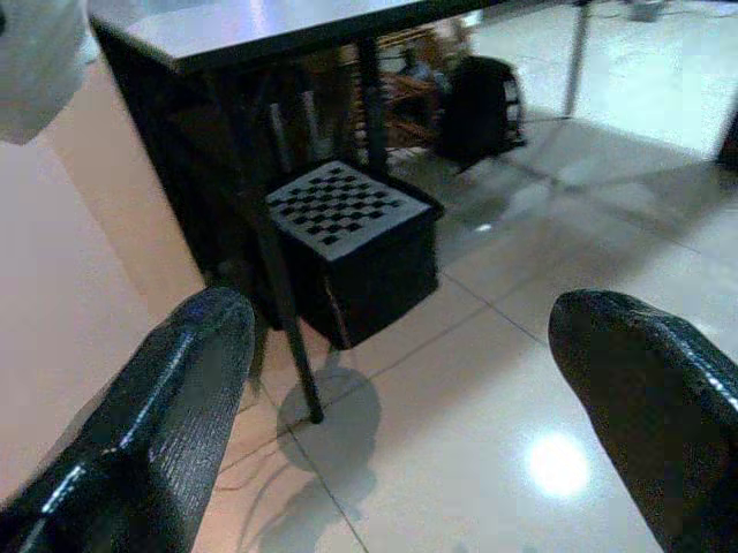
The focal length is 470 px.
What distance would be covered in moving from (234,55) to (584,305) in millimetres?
455

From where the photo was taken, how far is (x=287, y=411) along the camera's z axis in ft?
3.061

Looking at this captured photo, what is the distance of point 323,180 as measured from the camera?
3.808 feet

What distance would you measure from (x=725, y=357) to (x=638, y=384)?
1.3 centimetres

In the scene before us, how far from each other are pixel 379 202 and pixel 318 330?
1.079 ft

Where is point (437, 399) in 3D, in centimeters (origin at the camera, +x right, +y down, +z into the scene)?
(14.1, 25.7, 91.5)

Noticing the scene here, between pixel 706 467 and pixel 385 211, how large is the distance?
3.188 ft

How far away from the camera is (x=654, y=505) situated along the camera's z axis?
0.074m

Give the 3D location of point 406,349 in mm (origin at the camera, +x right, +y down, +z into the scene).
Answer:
(89, 177, 1022)

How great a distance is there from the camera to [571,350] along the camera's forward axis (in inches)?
3.76

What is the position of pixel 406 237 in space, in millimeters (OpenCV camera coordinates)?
(86, -67, 994)

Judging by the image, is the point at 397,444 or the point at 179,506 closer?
the point at 179,506

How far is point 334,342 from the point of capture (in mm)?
1048

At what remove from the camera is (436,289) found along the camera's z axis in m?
1.149

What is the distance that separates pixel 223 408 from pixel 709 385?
7.7 cm

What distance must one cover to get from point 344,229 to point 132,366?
0.926 meters

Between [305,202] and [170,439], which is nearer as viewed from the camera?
[170,439]

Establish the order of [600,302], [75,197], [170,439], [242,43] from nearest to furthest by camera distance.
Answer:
[170,439], [600,302], [242,43], [75,197]

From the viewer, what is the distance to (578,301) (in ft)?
0.306

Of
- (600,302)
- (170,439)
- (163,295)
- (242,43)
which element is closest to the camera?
(170,439)

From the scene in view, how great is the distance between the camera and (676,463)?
68mm

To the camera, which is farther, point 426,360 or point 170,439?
point 426,360

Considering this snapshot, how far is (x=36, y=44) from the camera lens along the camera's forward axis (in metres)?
0.201
